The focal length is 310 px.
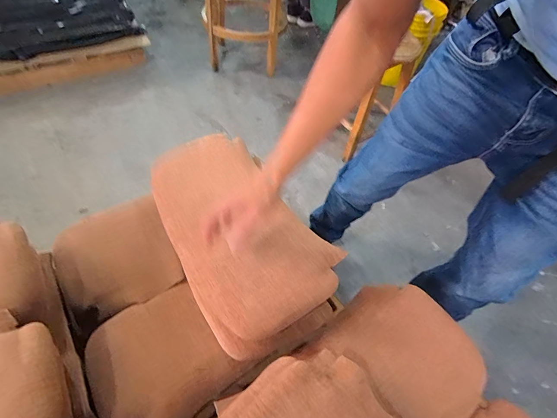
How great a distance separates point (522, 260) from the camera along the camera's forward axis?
19.81 inches

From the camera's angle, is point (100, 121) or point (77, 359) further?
point (100, 121)

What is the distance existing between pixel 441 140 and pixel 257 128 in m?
1.034

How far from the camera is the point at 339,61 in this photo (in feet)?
1.217

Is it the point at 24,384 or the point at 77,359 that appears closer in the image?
the point at 24,384

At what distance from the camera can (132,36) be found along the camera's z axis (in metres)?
1.582

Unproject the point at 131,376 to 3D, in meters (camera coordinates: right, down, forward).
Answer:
(-0.239, 0.272, 0.504)

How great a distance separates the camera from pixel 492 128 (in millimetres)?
466

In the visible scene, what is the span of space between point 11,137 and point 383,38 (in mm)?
1496

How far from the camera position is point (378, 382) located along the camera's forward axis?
0.480 m

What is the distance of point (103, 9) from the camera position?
4.975ft

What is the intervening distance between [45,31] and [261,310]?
1.653 metres

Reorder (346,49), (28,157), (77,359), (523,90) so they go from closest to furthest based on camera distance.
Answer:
(346,49)
(523,90)
(77,359)
(28,157)

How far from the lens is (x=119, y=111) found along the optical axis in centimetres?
147.5

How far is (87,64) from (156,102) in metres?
0.387

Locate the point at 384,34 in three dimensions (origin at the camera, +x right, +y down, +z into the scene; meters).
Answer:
(0.122, -0.200, 0.357)

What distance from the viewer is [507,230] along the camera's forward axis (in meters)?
0.512

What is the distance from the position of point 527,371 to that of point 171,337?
3.385 ft

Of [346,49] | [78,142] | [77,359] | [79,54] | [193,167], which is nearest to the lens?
[346,49]

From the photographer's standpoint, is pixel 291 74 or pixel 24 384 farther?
pixel 291 74

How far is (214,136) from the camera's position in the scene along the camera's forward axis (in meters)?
0.721

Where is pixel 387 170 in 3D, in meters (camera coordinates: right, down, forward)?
(0.208, -0.073, 0.595)
